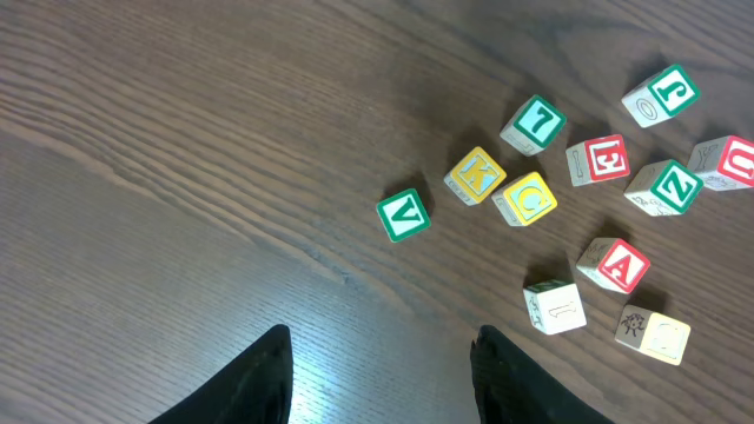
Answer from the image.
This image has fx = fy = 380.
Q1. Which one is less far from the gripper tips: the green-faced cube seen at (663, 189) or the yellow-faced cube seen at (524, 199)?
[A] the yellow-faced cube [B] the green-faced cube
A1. A

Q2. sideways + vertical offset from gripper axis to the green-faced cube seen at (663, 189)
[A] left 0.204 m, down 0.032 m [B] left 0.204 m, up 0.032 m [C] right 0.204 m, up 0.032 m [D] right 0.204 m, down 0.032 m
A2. D

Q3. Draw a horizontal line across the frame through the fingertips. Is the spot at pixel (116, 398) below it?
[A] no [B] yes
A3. B

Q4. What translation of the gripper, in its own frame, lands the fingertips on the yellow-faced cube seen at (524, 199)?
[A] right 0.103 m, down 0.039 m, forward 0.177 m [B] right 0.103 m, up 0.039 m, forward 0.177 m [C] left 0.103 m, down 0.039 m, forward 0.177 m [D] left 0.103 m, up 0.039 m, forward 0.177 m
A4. A

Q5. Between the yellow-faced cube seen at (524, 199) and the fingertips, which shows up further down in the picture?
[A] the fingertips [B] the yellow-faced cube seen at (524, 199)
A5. A

